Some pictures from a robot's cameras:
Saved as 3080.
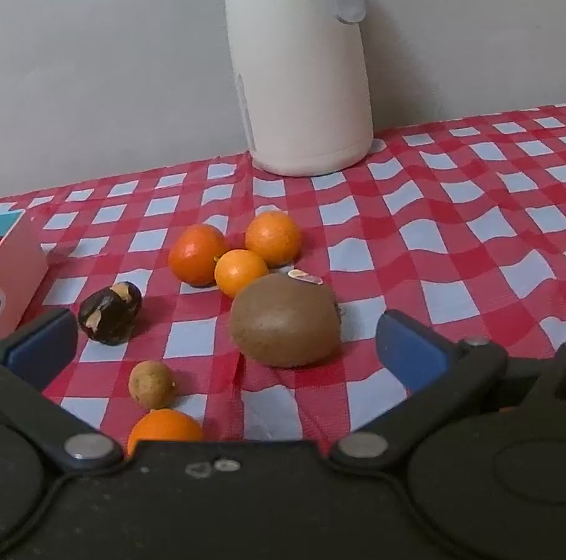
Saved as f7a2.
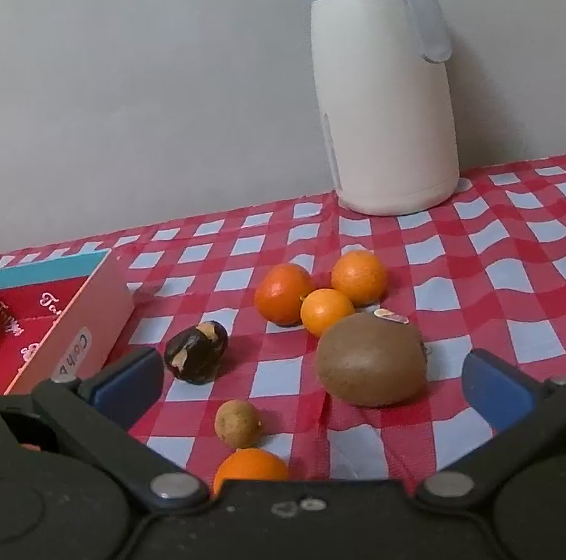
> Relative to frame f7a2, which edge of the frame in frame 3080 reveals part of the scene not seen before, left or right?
right
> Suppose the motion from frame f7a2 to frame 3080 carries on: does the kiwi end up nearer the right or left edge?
left
